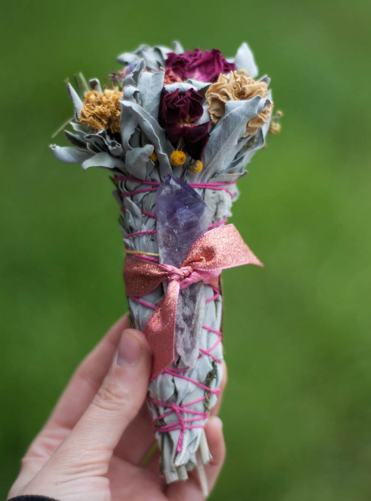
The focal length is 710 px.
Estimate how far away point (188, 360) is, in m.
0.324
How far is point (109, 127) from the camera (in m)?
0.320
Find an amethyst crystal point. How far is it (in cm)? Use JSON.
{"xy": [173, 251], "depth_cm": 32.3}
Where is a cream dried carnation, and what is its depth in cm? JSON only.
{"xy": [237, 93], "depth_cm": 31.9}
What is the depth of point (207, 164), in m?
0.322
